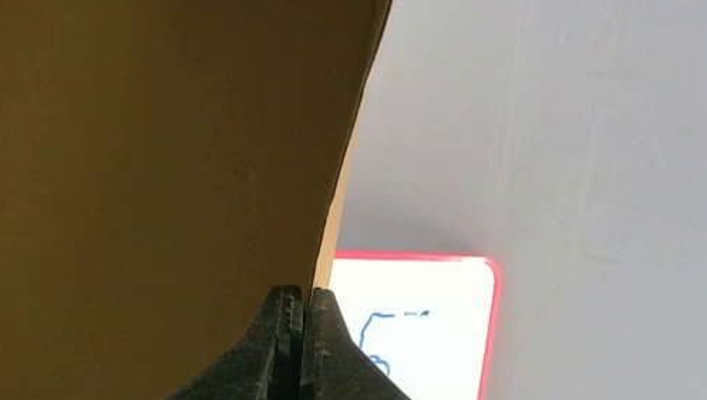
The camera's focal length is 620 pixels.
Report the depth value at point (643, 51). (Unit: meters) 0.481 m
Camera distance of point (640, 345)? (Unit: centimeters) 50.3 cm
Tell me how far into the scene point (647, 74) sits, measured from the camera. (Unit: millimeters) 482 mm
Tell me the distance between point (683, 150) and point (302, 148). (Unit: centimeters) 39.5 cm
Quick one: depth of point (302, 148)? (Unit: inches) 7.3 in
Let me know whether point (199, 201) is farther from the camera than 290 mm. No
